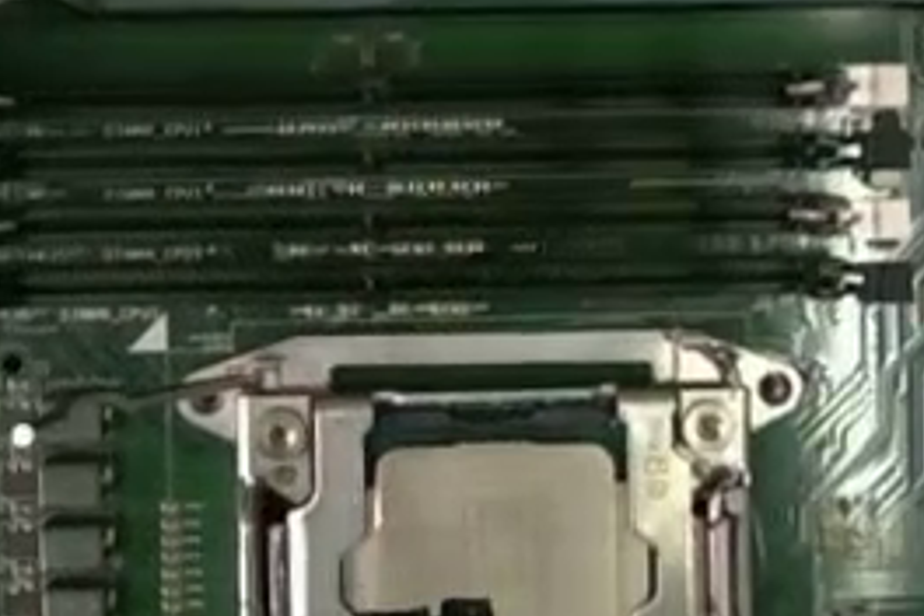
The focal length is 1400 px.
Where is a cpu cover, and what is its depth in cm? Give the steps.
Pixel: (299, 516)
Edge pixels: (241, 566), (752, 561)
Size in pixels = √((752 − 241)² + (566 − 561)²) = 511 px
Actual size ≈ 8.2 cm
Depth = focal length × actual size ÷ size in pixels = 1400 × 8.2 ÷ 511 = 22.5 cm
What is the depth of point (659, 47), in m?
0.229
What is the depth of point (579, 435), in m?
0.225
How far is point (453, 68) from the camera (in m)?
0.229
